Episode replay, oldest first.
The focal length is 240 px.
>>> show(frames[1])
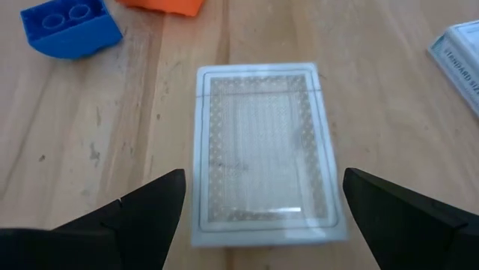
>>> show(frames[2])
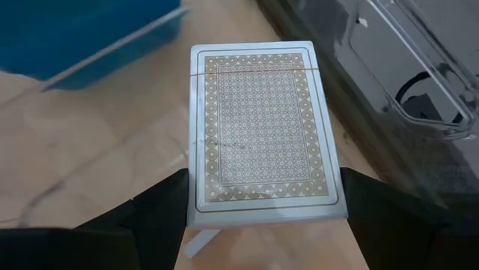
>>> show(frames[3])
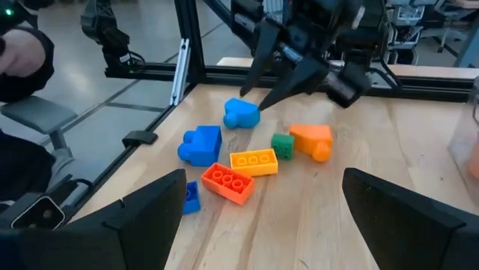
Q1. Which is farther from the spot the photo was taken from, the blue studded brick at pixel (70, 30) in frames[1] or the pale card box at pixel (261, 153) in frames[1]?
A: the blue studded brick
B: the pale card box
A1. A

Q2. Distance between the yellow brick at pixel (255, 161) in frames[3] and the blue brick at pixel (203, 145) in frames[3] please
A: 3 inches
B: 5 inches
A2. A

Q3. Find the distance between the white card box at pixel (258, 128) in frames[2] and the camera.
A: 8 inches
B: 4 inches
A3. B

